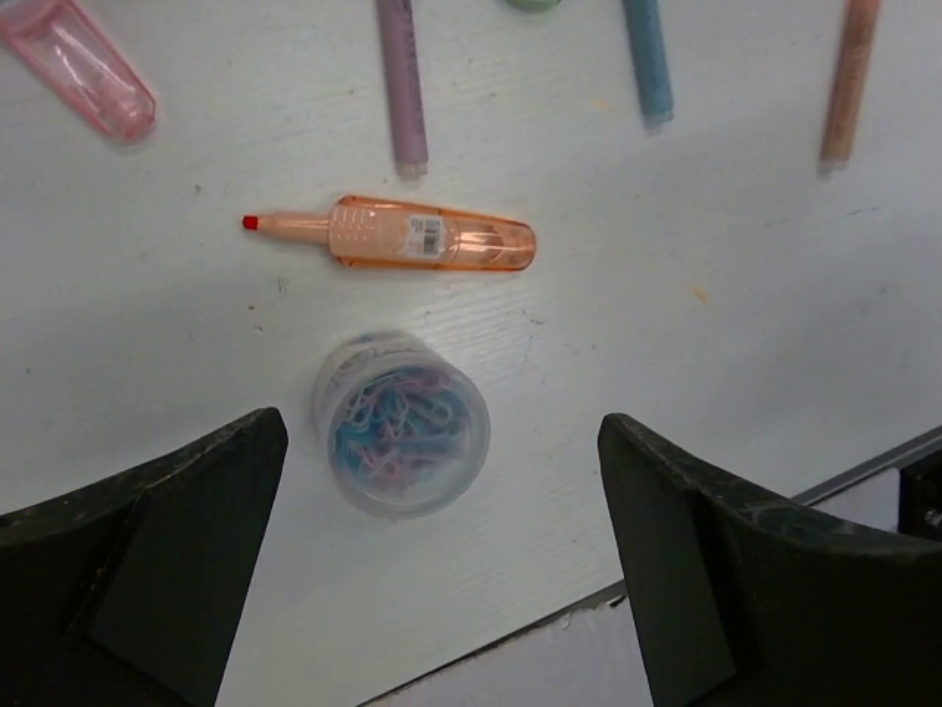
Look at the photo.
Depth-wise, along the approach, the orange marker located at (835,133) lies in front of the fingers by 19.0 cm.
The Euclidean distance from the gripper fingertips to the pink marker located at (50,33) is 17.4 cm.
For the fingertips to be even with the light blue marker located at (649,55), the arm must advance 17.4 cm.
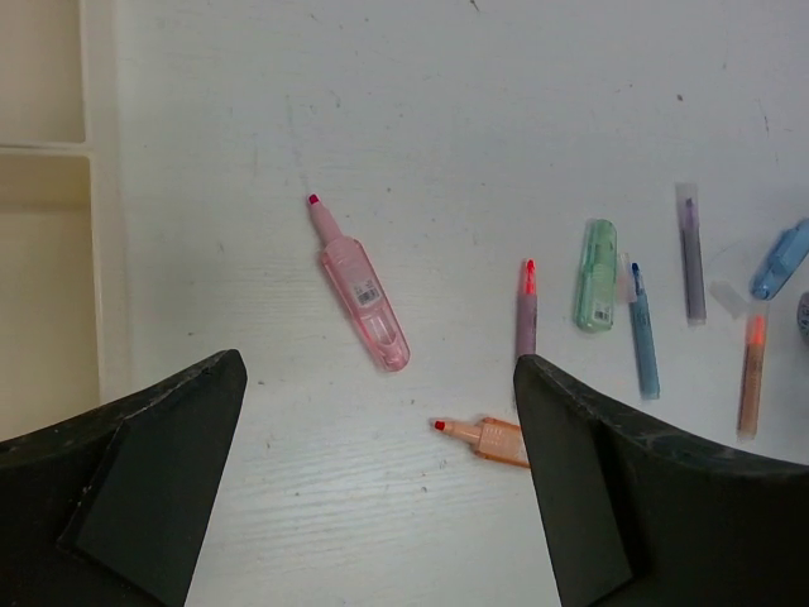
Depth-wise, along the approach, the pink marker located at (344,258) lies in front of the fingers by 13.0 cm.
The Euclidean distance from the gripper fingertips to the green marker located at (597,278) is 26.7 cm.
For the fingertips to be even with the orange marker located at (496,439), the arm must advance 5.6 cm.
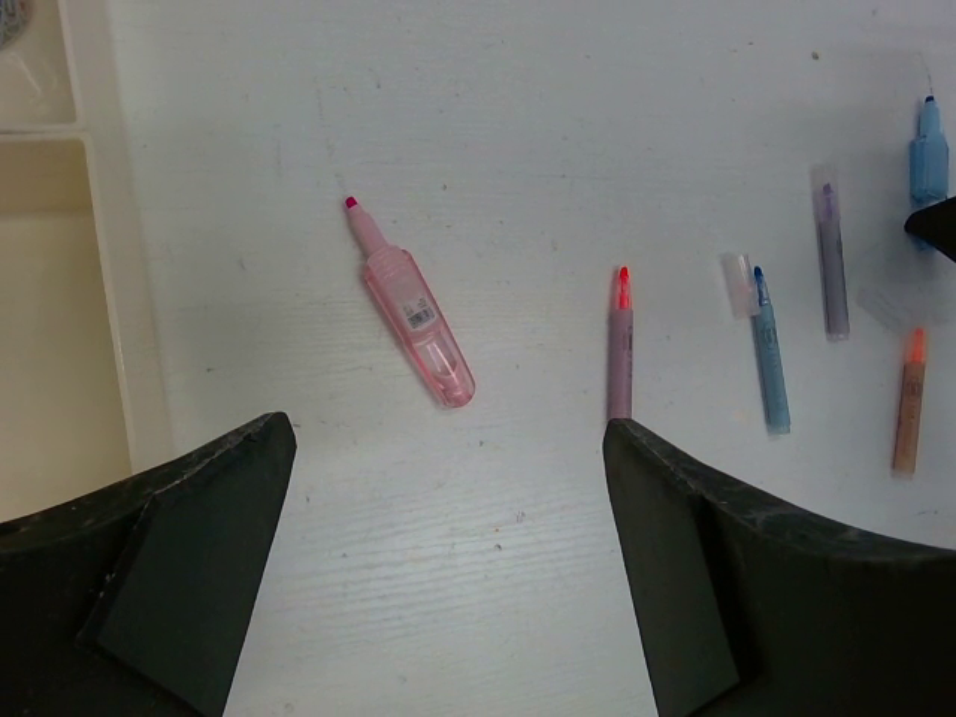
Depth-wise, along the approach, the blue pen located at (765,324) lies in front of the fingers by 17.0 cm.
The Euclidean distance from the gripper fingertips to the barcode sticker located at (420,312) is 15.0 cm.
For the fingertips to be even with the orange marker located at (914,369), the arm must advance 17.3 cm.
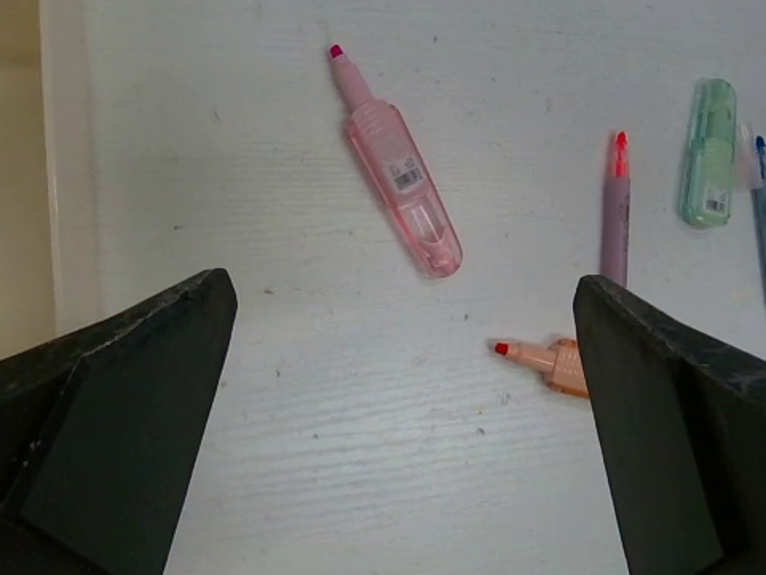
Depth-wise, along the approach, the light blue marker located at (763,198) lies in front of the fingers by 15.9 cm.
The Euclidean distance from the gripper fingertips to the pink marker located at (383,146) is 14.6 cm.
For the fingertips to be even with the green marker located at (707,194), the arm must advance 14.7 cm.
